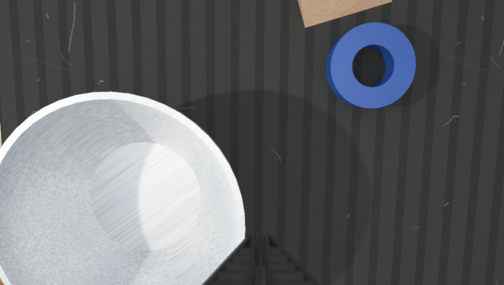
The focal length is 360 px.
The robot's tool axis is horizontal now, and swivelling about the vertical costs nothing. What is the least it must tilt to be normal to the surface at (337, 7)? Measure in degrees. About 54 deg.
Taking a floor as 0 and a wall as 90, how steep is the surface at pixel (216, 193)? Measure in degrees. About 53 deg.
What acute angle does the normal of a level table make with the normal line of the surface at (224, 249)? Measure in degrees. About 66 deg.
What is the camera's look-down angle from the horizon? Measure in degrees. About 83 deg.
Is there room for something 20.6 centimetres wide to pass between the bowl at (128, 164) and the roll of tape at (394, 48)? No.
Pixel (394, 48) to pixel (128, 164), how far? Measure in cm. About 23.0 centimetres.
